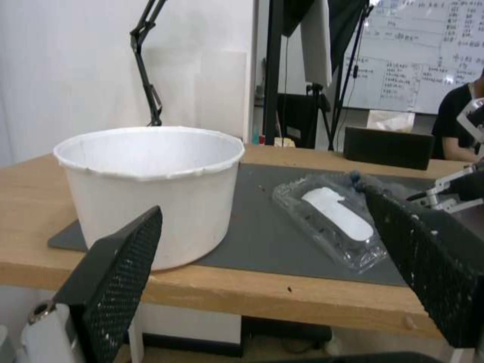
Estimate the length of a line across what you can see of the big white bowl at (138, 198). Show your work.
True size ≈ 17.5 cm
Edges: (73, 200), (233, 197)
Size in the image = √((233 − 73)² + (200 − 197)²) = 160 px
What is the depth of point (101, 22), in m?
0.83
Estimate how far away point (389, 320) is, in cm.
23.8
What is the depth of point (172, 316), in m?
1.11
